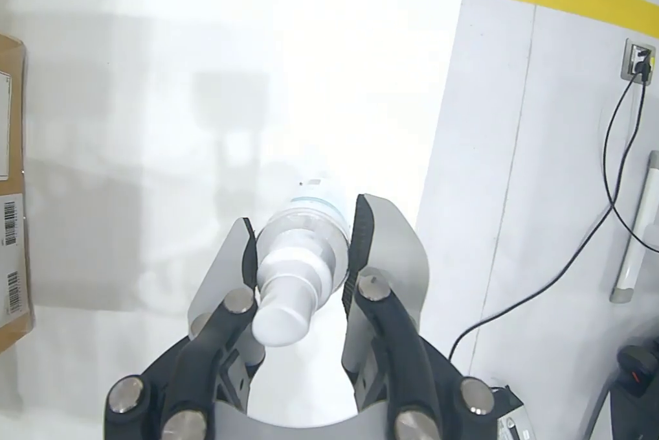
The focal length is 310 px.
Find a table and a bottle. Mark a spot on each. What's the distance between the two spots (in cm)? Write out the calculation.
Table: at (233, 26), depth ≈ 22.6 cm
Bottle: at (289, 286), depth ≈ 8.6 cm
Difference in the image plane ≈ 16.4 cm
Depth difference = 22.6 - 8.6 = 14.0 cm
Straight-line distance = √(difference in the image plane² + depth difference²) = √(16.4² + 14.0²) = 21.6 cm
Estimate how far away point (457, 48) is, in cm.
78.4
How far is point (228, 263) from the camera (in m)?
0.102
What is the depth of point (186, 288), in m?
0.262
